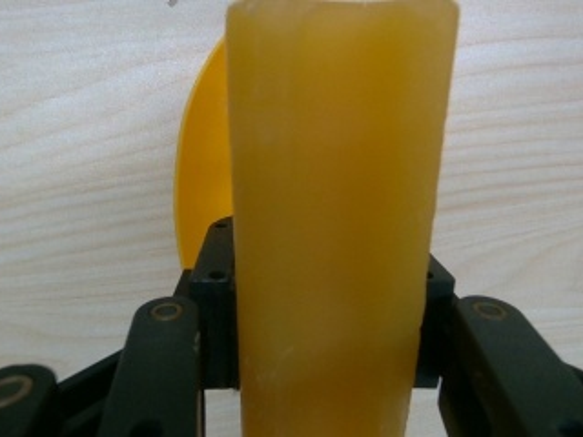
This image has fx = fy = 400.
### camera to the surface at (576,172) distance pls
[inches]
8 inches.

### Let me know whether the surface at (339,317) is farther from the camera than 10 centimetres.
No.

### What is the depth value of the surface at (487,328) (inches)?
3 inches.

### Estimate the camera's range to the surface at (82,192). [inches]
6 inches.

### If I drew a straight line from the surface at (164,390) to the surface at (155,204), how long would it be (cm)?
13 centimetres.

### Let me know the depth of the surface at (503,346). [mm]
63 millimetres.

